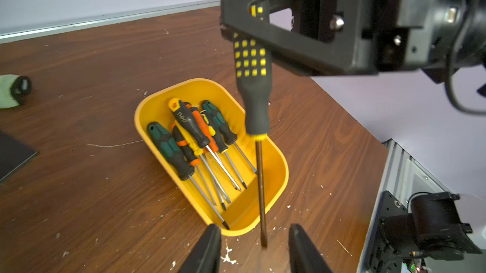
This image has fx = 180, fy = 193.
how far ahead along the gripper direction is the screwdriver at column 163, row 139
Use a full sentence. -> To be level with the screwdriver at column 163, row 139, the gripper must still advance 192 mm.
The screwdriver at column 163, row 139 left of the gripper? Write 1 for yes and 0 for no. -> 1
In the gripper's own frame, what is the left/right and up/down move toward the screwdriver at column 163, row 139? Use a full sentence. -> The sideways and vertical offset from the gripper's axis to the screwdriver at column 163, row 139 is 144 mm to the left and 72 mm down.
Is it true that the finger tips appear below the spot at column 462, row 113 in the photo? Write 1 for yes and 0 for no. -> 1.
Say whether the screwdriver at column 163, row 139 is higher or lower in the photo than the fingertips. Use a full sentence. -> The screwdriver at column 163, row 139 is higher in the photo.
